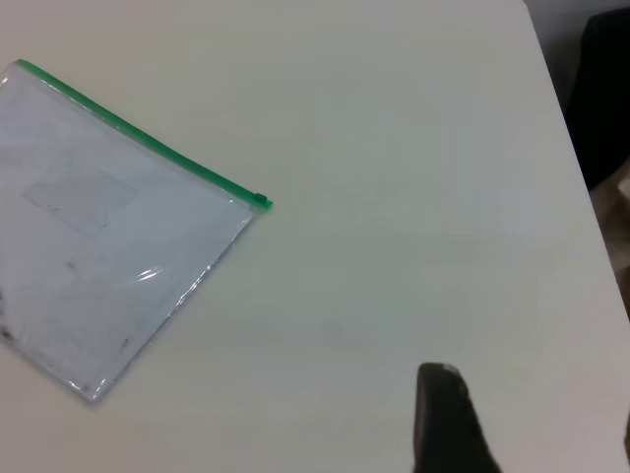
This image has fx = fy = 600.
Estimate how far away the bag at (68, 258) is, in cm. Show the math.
Real size: about 23.4 cm
Endpoints: (16, 350), (141, 131)
Size in pixels = sqrt((141 - 16)^2 + (350 - 131)^2) = 252 px
Depth = focal length * real size / size in pixels = 600 * 23.4 / 252 = 55.7 cm
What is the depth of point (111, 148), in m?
0.590
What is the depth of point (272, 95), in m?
0.625
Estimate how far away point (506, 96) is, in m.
0.631
